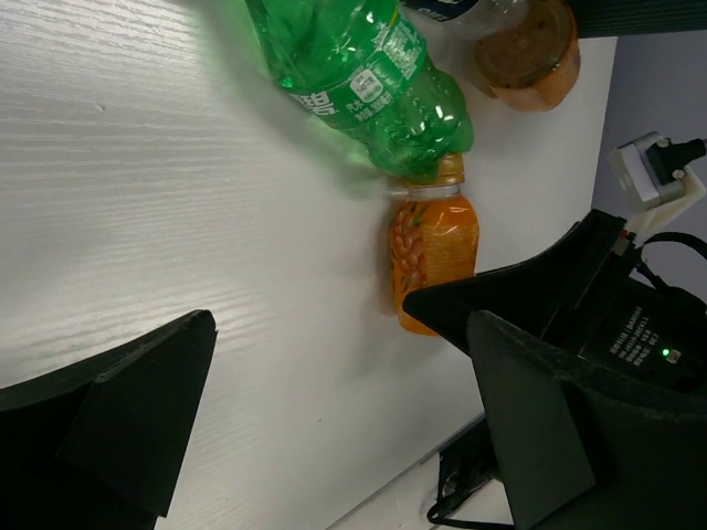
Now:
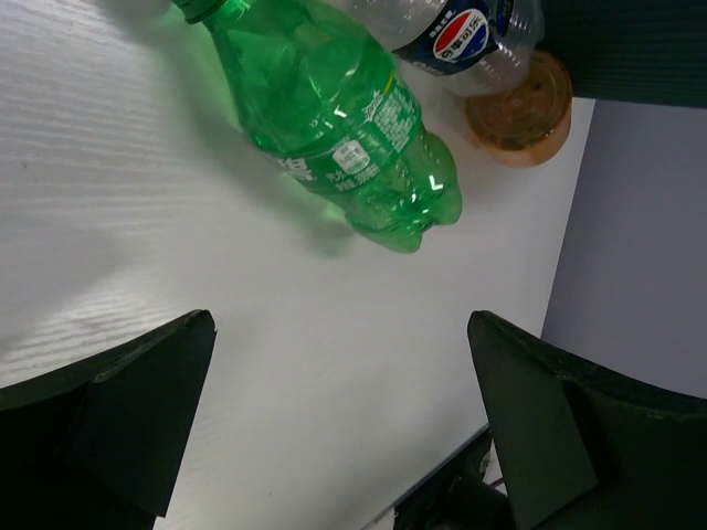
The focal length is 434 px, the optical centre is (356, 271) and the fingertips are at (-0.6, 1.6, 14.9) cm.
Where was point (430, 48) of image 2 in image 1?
out of view
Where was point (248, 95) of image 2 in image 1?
[276, 43]
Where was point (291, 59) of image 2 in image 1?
[310, 11]
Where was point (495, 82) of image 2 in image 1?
[497, 20]
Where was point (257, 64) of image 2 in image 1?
[281, 16]
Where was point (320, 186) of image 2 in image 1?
[342, 119]
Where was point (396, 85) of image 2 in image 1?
[400, 19]
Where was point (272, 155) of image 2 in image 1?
[298, 94]
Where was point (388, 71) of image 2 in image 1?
[392, 6]
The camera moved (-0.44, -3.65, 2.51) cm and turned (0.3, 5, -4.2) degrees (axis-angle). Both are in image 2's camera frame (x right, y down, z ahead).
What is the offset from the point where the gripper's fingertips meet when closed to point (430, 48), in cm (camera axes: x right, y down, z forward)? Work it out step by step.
In image 1: out of view, so can't triangulate
Depth ≈ 19.7 cm
Right of the camera = (x − centre x) × depth ÷ focal length = (430 − 356) × 19.7 ÷ 434 = 3.4 cm
Down from the camera = (y − centre y) × depth ÷ focal length = (48 − 271) × 19.7 ÷ 434 = -10.1 cm
From the fingertips = (right, down, depth) − fingertips = (3.4, -10.1, 19.7) − (-0.6, 1.6, 14.9) = (4.0, -11.7, 4.8) cm
Would closing now pinch that exact spot? no
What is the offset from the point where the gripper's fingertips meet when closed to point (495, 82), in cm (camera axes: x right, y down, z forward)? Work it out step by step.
In image 1: (497, 20)
Lens distortion: small
With the camera's turn undone = (497, 20) rotated by (-0.3, -5, 4.2) degrees = (473, 39)
Disparity in y = 39 − 82 = -43 px
Pixels from centre = 39 − 271 = -232 px
Depth = (focal length × move down − pixels from centre × move ahead) ÷ disparity = (434 × (-3.65) − (-232) × 2.51) ÷ (-43) = (-1584.1 − (-582.32)) ÷ (-43) = -1001.78 ÷ (-43) = 23.3 cm
Right of the camera = (x − centre x) × depth ÷ focal length = (495 − 356) × 23.3 ÷ 434 = 7.5 cm
Down from the camera = (y − centre y) × depth ÷ focal length = (82 − 271) × 23.3 ÷ 434 = -10.1 cm
From the fingertips = (right, down, depth) − fingertips = (7.5, -10.1, 23.3) − (-0.6, 1.6, 14.9) = (8.1, -11.7, 8.4) cm
Would closing now pinch that exact spot? no
